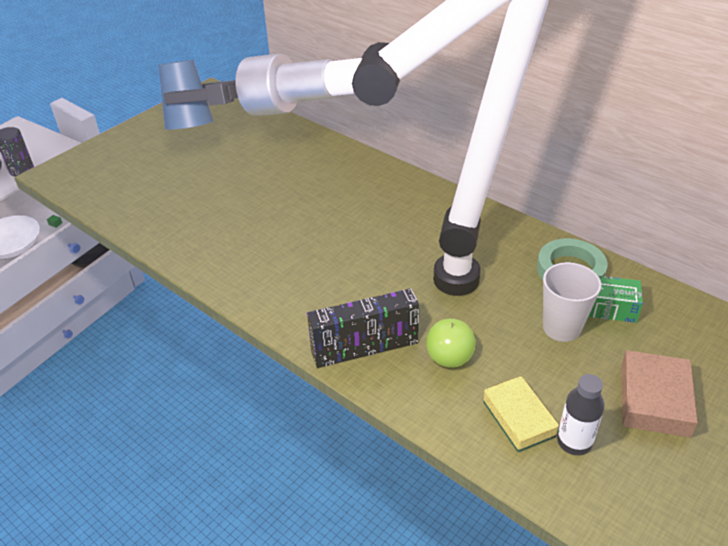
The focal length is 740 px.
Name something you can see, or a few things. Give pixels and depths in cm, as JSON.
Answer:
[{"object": "cup", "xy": [179, 82], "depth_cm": 111.3}, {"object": "box", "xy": [618, 299], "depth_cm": 117.5}, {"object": "bottle", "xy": [581, 416], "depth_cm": 96.2}]

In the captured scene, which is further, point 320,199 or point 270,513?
point 270,513

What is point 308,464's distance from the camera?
198.6cm

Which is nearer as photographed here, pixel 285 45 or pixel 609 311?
pixel 609 311

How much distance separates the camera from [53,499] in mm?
1931

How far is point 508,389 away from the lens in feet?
3.508

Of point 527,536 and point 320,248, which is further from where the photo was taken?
point 527,536

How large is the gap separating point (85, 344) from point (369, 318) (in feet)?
4.977

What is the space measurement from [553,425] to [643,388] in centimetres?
14.9

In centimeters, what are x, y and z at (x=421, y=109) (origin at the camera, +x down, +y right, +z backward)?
(-38.1, 13.5, -173.8)

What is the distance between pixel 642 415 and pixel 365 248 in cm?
55.5

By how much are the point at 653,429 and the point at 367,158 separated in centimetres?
80.3

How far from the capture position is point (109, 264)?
84.71 inches

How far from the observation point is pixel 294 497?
6.285 ft

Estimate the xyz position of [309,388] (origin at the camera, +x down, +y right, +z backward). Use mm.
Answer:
(337, -158, -2178)

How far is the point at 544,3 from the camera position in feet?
3.017

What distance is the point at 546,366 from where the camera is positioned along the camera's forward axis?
1.136 m

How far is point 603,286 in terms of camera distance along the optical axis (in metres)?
1.198
